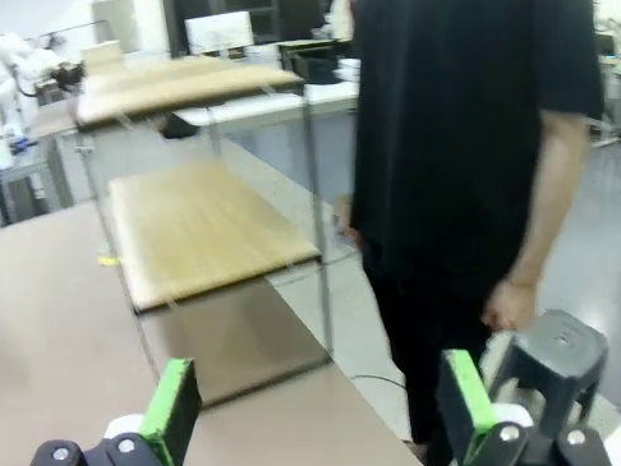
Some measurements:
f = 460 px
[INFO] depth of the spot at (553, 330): 115.9 centimeters
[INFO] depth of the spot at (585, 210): 263.6 centimeters
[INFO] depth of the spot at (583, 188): 292.1 centimeters
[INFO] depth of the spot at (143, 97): 38.2 centimeters
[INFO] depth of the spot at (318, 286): 212.2 centimeters
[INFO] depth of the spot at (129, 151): 448.4 centimeters
